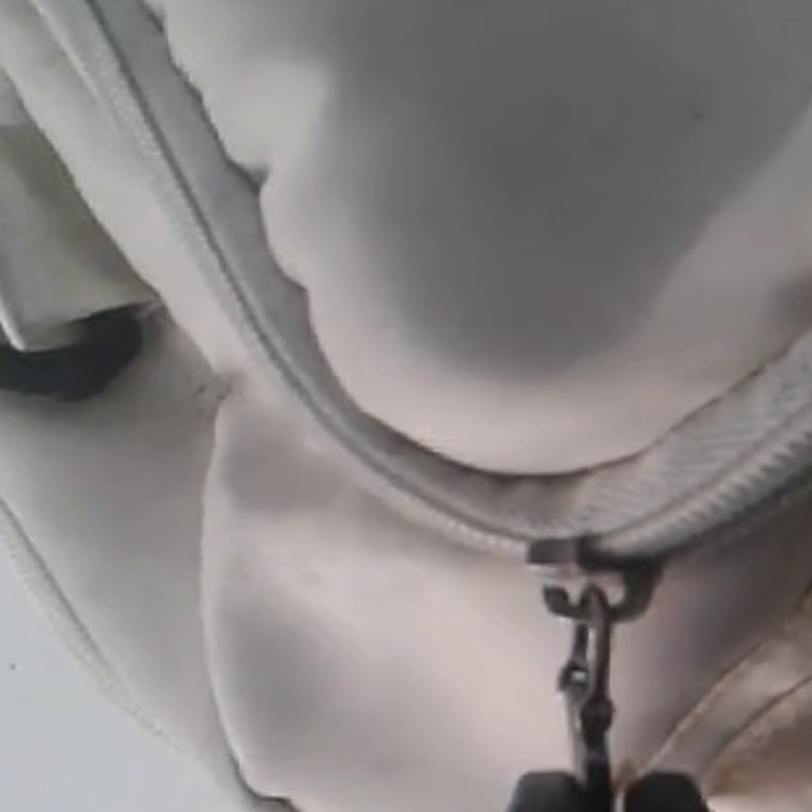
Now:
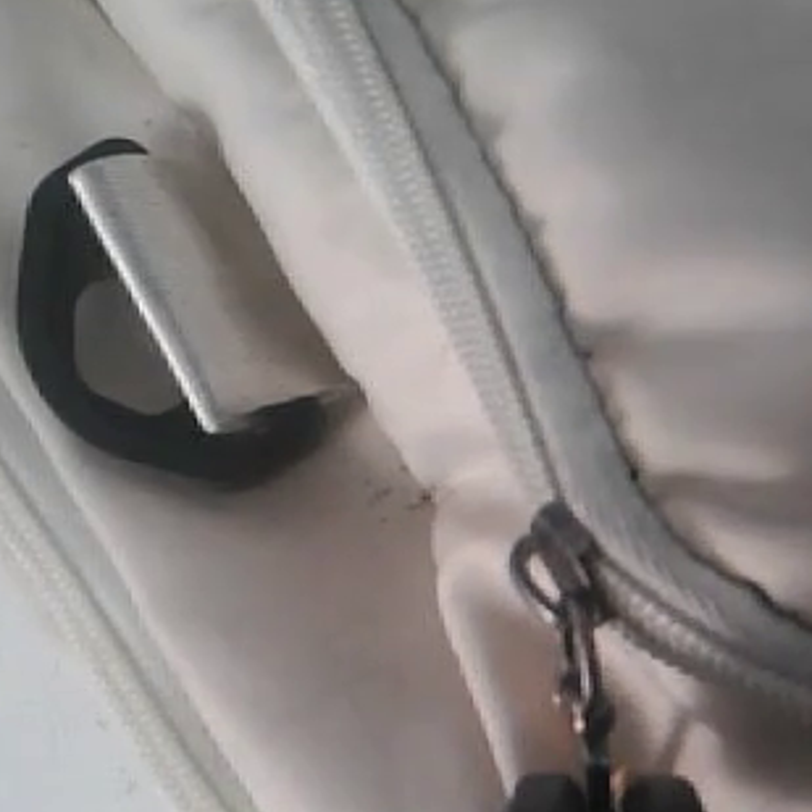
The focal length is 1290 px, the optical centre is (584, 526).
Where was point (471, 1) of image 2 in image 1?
out of view
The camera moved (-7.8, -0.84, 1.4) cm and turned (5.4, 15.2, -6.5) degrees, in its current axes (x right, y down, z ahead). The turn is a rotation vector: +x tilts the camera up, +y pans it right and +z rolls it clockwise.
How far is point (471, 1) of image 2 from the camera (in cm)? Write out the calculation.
Match in image 1: out of view, so can't triangulate
Depth ≈ 14.0 cm
